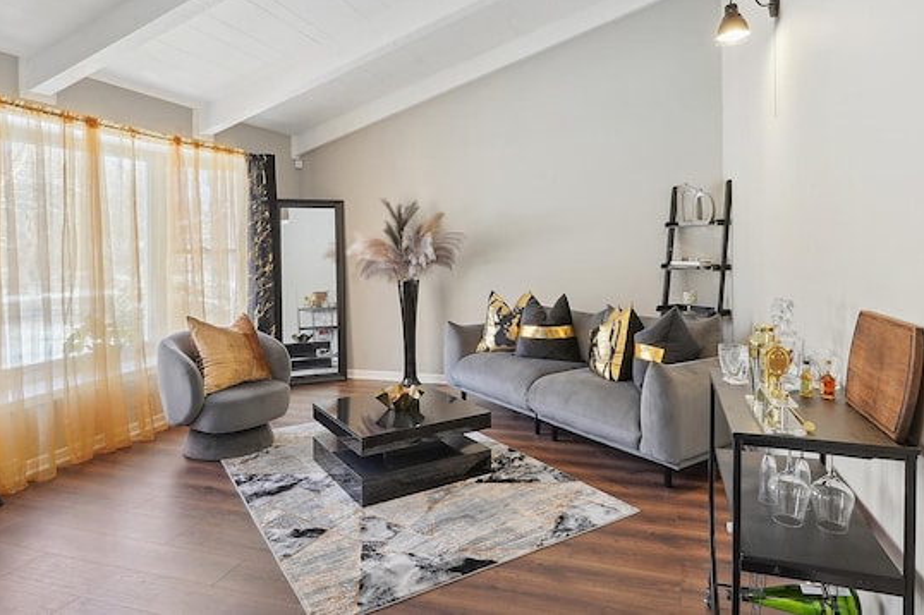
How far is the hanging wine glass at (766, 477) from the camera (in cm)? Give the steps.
Edges: (771, 449), (764, 504)
Physical size ≈ 15.6 cm
Apparent size = sqrt((771 - 764)^2 + (504 - 449)^2) = 55 px
Focal length ≈ 590 px
Distance from the camera = focal length * physical size / apparent size = 590 * 15.6 / 55 = 167.3 cm
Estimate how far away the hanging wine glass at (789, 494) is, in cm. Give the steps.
Edges: (789, 451), (789, 527)
Physical size ≈ 20.0 cm
Apparent size = 527 - 451 = 76 px
Distance from the camera = focal length * physical size / apparent size = 590 * 20.0 / 76 = 155.3 cm
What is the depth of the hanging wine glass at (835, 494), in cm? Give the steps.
Edges: (831, 464), (831, 533)
Physical size ≈ 17.4 cm
Apparent size = 533 - 464 = 69 px
Distance from the camera = focal length * physical size / apparent size = 590 * 17.4 / 69 = 148.8 cm
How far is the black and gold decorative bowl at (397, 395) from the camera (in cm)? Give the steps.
Edges: (376, 395), (423, 395)
Physical size ≈ 27.7 cm
Apparent size = 423 - 376 = 47 px
Distance from the camera = focal length * physical size / apparent size = 590 * 27.7 / 47 = 347.7 cm
